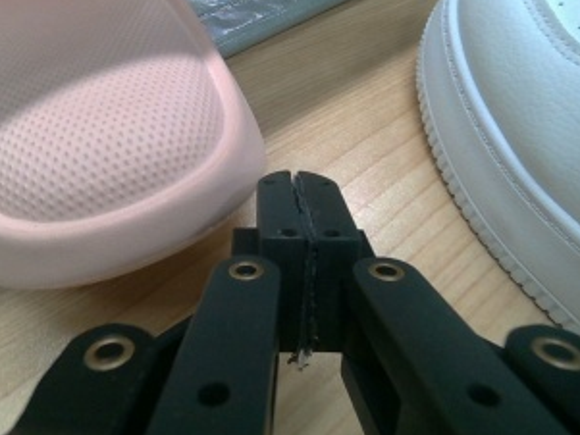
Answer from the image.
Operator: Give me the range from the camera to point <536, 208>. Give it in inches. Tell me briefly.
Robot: Roughly 5.1 in.
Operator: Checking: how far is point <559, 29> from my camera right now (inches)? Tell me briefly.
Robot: Close to 5.0 in.
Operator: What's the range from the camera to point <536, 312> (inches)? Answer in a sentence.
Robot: It's about 5.5 in away.
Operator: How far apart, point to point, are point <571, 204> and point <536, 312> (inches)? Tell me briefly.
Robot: Around 1.5 in, point to point.
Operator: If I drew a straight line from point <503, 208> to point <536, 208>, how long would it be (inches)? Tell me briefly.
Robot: Looks like 0.4 in.
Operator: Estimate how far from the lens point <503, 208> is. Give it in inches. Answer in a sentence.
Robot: That's 5.4 in.
